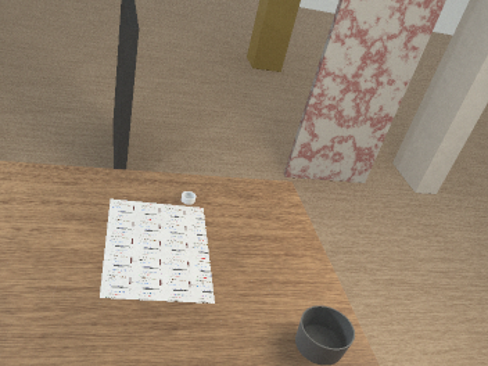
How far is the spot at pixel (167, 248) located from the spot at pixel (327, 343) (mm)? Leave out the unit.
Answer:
373
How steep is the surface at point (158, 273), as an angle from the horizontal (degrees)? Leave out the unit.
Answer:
0
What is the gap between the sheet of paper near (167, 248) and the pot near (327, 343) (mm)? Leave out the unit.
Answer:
162
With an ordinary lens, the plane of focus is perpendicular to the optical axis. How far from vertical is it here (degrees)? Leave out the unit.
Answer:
32
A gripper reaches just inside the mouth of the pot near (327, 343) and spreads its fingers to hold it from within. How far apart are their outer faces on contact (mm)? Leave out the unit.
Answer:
95
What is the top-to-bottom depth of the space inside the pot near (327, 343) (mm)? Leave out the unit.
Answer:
47
